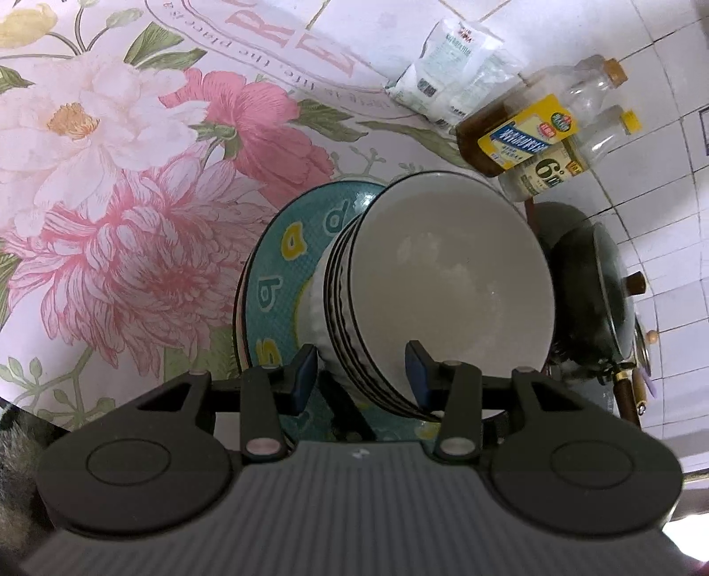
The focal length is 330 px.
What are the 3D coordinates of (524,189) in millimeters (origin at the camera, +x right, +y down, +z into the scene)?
(255, -128, 450)

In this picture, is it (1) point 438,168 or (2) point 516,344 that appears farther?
(1) point 438,168

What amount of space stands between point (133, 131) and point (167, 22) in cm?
15.0

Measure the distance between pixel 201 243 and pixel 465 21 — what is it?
357mm

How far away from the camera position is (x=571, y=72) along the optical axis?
290 millimetres

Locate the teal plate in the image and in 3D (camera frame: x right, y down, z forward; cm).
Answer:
[284,275], at (-4.5, 0.1, 19.7)

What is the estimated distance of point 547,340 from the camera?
0.525 ft

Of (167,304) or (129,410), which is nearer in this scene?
(129,410)

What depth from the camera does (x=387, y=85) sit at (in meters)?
0.37

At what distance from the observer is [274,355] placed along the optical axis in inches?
7.09

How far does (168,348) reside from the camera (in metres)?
0.17

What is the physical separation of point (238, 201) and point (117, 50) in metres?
0.20

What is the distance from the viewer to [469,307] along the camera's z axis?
18.7cm

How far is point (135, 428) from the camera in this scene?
56 millimetres

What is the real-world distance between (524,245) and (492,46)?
28.0 centimetres

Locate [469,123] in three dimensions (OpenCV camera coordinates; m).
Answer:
(0.159, -0.214, 0.420)

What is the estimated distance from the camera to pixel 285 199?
247 millimetres

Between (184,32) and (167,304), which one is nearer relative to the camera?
(167,304)

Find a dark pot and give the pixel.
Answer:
[590,301]
